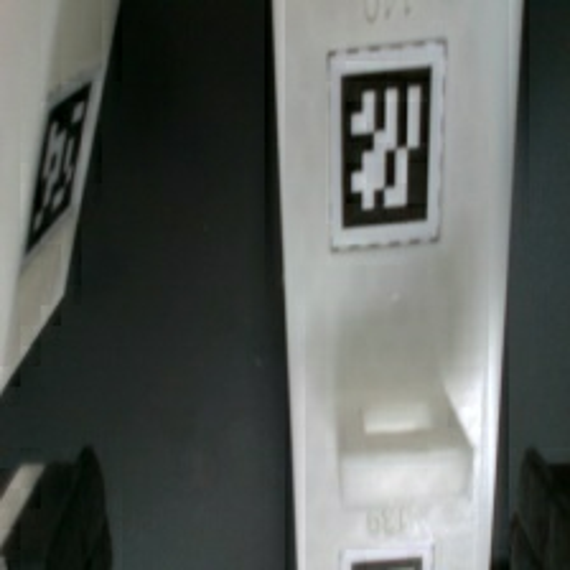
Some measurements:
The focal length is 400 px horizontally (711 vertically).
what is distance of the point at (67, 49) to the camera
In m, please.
0.081 meters.
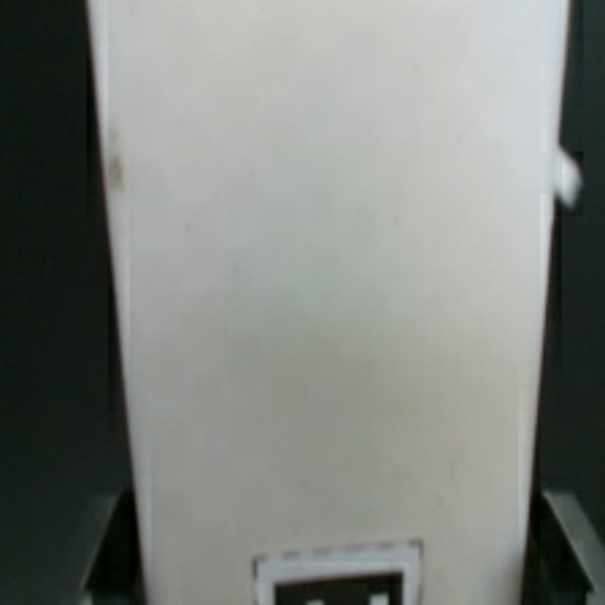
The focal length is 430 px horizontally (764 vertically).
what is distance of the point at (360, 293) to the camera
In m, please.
0.062 meters.
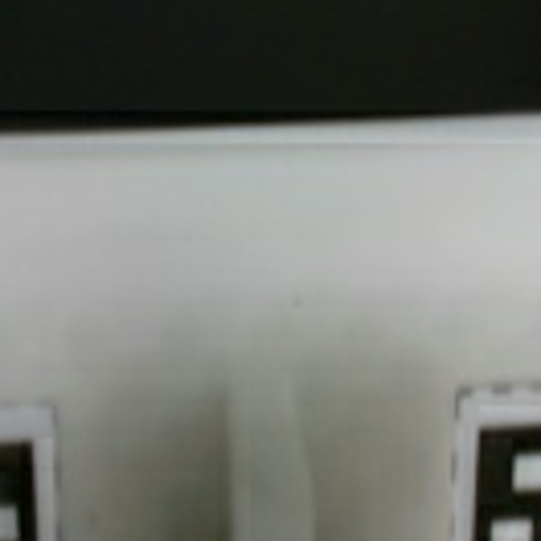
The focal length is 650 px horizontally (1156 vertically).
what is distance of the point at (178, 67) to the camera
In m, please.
0.126 meters.
